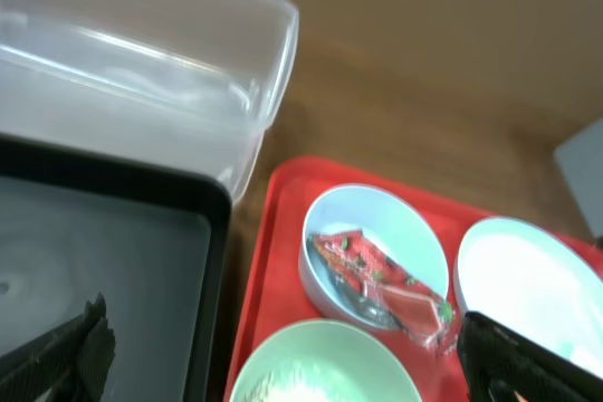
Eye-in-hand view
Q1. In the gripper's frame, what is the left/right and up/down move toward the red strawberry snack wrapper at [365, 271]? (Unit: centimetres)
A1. Move the gripper 6.4 cm right and 10.5 cm down.

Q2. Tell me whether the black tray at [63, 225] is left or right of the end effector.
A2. Left, I think.

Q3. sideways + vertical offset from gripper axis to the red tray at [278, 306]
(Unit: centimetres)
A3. The alignment correction needed for the red tray at [278, 306] in the gripper's own frame is 0.5 cm left and 12.1 cm down.

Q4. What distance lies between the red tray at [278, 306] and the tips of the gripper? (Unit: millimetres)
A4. About 188 mm.

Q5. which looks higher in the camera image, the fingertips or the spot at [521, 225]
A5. In the camera image, the spot at [521, 225] appears higher than the fingertips.

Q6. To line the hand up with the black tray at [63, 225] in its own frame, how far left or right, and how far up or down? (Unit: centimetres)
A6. The in-plane displacement from the gripper axis to the black tray at [63, 225] amounts to 16.4 cm left and 6.0 cm down.

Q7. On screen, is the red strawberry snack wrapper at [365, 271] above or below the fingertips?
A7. The red strawberry snack wrapper at [365, 271] appears above the fingertips in the image.

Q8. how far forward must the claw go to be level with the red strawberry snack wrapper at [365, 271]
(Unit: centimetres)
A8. Still 16.4 cm.

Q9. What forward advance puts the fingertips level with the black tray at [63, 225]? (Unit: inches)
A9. Something like 6.3 in.

